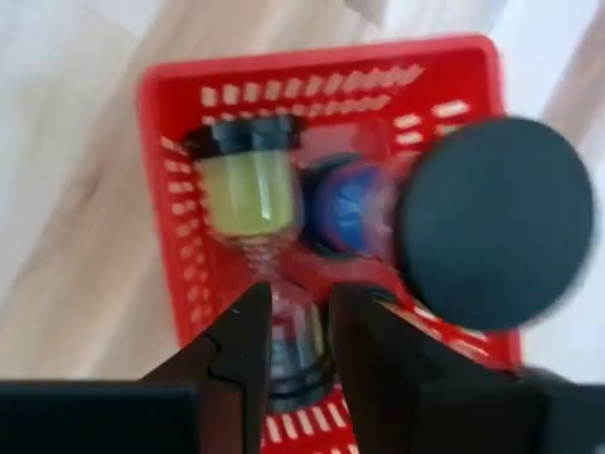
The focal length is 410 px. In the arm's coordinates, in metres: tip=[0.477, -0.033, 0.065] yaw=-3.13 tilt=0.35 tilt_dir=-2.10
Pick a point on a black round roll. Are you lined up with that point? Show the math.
Black round roll: at (495, 221)
Where the gripper would land: (255, 259)
Error right in the image ≈ 0.027 m
Error up in the image ≈ 0.022 m
Image right, in the arm's axes = (cos(yaw), sin(yaw)) = (cos(-3.13), sin(-3.13)) = (-1.000, -0.012)
Image up, in the arm's axes = (-sin(yaw), cos(yaw)) = (0.012, -1.000)
Move = error right × image right + error up × image up = 0.027 × (-1.000, -0.012) + 0.022 × (0.012, -1.000) = (-0.027, -0.022) m
Target = tip + move = (0.477, -0.033) + (-0.027, -0.022) = (0.450, -0.055) m
Distance to move = √((-0.027)² + (-0.022)²) = 0.035 m
Lined up (within 0.02 m)? 0.035 ≥ 0.02, so no
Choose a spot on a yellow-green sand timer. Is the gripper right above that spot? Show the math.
Yellow-green sand timer: at (250, 196)
Where the gripper would land: (255, 259)
Error right in the image ≈ -0.011 m
Error up in the image ≈ 0.027 m
Image right, in the arm's axes = (cos(yaw), sin(yaw)) = (cos(-3.13), sin(-3.13)) = (-1.000, -0.012)
Image up, in the arm's axes = (-sin(yaw), cos(yaw)) = (0.012, -1.000)
Move = error right × image right + error up × image up = -0.011 × (-1.000, -0.012) + 0.027 × (0.012, -1.000) = (0.011, -0.027) m
Target = tip + move = (0.477, -0.033) + (0.011, -0.027) = (0.488, -0.060) m
Distance to move = √(0.011² + (-0.027)²) = 0.029 m
Lined up (within 0.02 m)? 0.029 ≥ 0.02, so no
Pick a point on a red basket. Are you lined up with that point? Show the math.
Red basket: at (174, 151)
Where the gripper would land: (255, 259)
Error right in the image ≈ -0.034 m
Error up in the image ≈ 0.041 m
Image right, in the arm's axes = (cos(yaw), sin(yaw)) = (cos(-3.13), sin(-3.13)) = (-1.000, -0.012)
Image up, in the arm's axes = (-sin(yaw), cos(yaw)) = (0.012, -1.000)
Move = error right × image right + error up × image up = -0.034 × (-1.000, -0.012) + 0.041 × (0.012, -1.000) = (0.034, -0.041) m
Target = tip + move = (0.477, -0.033) + (0.034, -0.041) = (0.511, -0.074) m
Distance to move = √(0.034² + (-0.041)²) = 0.053 m
Lined up (within 0.02 m)? 0.053 ≥ 0.02, so no
